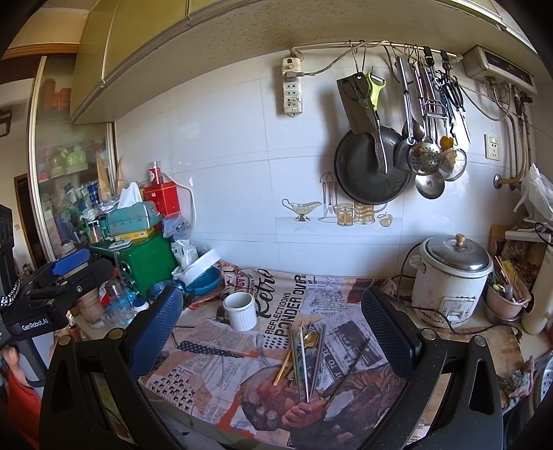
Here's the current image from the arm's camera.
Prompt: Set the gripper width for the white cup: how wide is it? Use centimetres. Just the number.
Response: 7.8

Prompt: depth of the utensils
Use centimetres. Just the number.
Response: 41.7

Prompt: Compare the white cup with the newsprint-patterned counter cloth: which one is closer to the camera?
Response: newsprint-patterned counter cloth

